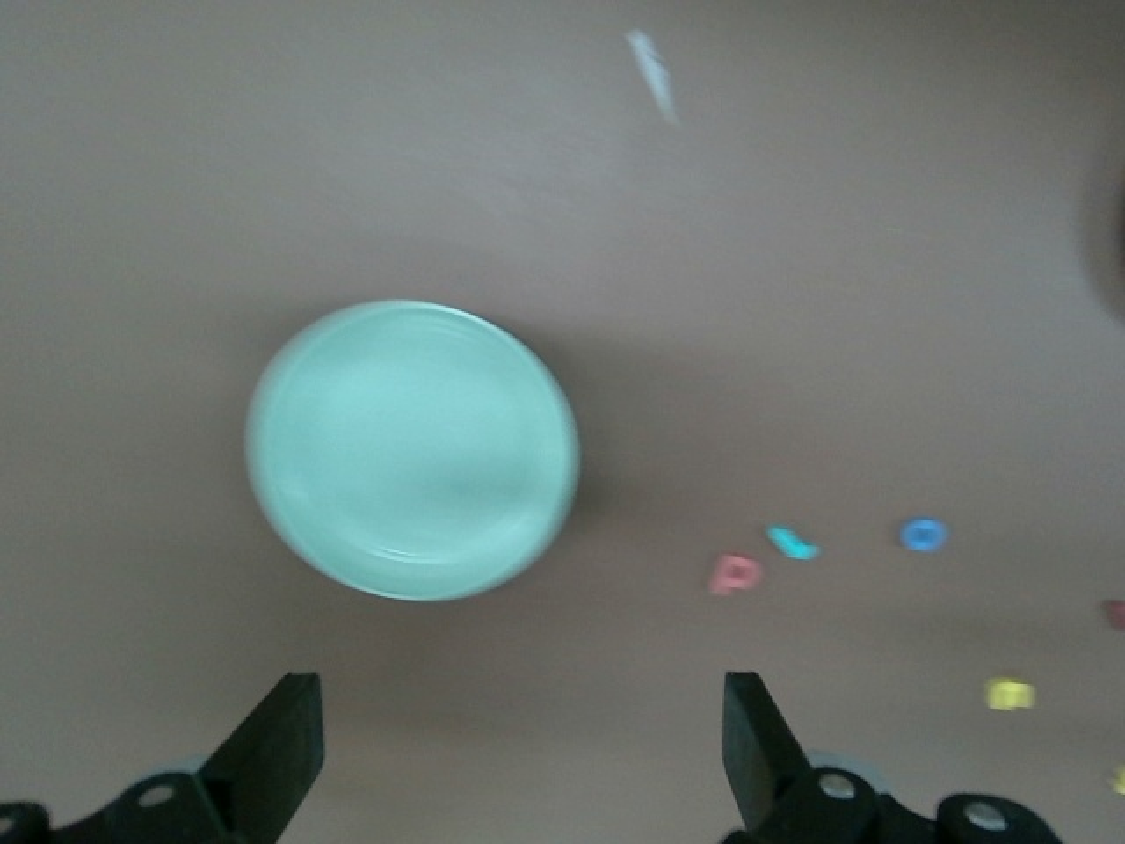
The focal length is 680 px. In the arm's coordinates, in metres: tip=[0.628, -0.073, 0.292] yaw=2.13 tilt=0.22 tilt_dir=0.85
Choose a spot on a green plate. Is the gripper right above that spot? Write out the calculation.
Green plate: at (412, 440)
Spot straight below the gripper: (521, 394)
Gap right in the picture ≈ -0.074 m
Gap up in the picture ≈ -0.029 m
Picture right, in the arm's axes = (cos(yaw), sin(yaw)) = (cos(2.13), sin(2.13)) = (-0.531, 0.848)
Picture up, in the arm's axes = (-sin(yaw), cos(yaw)) = (-0.848, -0.531)
Move = gap right × picture right + gap up × picture up = -0.074 × (-0.531, 0.848) + (-0.029) × (-0.848, -0.531) = (0.064, -0.047) m
Target = tip + move = (0.628, -0.073) + (0.064, -0.047) = (0.692, -0.120) m
Distance to move = √(0.064² + (-0.047)²) = 0.079 m
Lined up (within 0.02 m)? 0.079 ≥ 0.02, so no
